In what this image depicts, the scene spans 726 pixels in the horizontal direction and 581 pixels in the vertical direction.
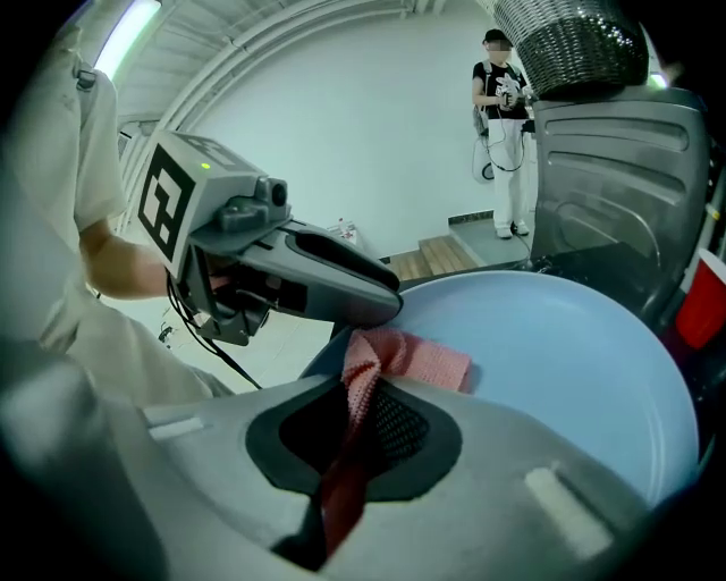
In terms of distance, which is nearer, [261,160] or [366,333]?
[366,333]

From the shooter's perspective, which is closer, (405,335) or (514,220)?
(405,335)

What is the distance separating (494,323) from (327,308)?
126 millimetres

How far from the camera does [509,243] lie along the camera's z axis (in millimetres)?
1091

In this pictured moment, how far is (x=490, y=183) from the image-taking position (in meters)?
1.300

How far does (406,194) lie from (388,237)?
0.487 m

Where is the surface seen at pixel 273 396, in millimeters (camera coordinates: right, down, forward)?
(-37, 48, 63)

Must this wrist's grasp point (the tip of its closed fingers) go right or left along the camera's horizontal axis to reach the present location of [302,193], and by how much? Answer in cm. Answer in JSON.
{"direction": "left", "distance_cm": 59.3}

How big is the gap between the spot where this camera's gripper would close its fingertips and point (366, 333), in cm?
2.6

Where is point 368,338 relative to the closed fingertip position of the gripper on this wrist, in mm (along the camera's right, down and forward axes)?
(13, -16, 13)

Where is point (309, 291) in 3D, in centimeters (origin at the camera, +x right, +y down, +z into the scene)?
(-2.8, 0.2, 9.4)

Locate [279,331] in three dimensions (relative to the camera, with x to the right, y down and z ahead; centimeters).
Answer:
(-83.5, 46.7, 167.8)

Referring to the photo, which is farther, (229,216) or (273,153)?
(273,153)

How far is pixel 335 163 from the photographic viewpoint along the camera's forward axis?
4.687ft

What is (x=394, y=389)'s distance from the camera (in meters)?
0.076

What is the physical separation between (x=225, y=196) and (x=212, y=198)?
0.010m

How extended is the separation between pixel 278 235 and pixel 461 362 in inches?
6.59

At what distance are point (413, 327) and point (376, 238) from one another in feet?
5.953

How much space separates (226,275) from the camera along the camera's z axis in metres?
0.098

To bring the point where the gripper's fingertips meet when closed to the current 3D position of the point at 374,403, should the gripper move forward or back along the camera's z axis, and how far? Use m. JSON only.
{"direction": "back", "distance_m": 0.025}

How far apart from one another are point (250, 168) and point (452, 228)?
6.134 ft

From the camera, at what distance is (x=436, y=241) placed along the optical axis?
5.453 feet

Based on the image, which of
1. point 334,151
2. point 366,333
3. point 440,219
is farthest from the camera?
point 440,219

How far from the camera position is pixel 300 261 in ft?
0.319

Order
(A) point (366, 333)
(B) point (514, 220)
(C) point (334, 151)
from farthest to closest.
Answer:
(C) point (334, 151) → (B) point (514, 220) → (A) point (366, 333)

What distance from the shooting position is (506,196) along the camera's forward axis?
3.216 ft

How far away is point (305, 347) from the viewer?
1402 millimetres
